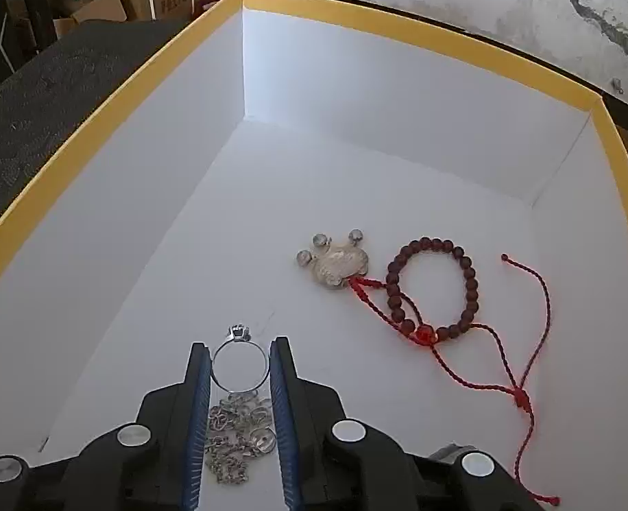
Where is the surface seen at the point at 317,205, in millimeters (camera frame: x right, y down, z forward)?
(3, -31, 265)

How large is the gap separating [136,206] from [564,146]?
0.27m

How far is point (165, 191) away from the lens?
8.59 inches

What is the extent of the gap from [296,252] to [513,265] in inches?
5.73

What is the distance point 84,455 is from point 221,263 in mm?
169

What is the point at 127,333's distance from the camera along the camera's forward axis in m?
0.20

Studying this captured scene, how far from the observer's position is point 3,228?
0.345 ft

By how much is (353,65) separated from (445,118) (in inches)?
2.73

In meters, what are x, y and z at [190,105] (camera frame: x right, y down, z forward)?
(-0.066, -0.084, 0.215)

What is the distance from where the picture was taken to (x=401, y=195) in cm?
27.9

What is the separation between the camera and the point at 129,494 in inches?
2.44

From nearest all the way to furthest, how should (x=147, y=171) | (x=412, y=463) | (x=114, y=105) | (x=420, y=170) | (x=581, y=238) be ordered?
(x=412, y=463) → (x=114, y=105) → (x=147, y=171) → (x=581, y=238) → (x=420, y=170)

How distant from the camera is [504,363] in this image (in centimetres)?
21.9

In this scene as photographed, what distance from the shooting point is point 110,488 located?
59 millimetres

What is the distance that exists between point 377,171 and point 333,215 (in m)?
0.05

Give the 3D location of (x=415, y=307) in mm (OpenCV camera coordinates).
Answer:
(58, 29, 232)

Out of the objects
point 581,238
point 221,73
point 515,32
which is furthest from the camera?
point 515,32

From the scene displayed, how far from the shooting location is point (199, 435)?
0.279 feet

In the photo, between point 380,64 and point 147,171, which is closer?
point 147,171

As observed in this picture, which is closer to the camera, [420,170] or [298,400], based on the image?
[298,400]

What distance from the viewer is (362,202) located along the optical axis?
0.27 meters

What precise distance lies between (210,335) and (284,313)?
0.134ft

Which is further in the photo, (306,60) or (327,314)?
(306,60)
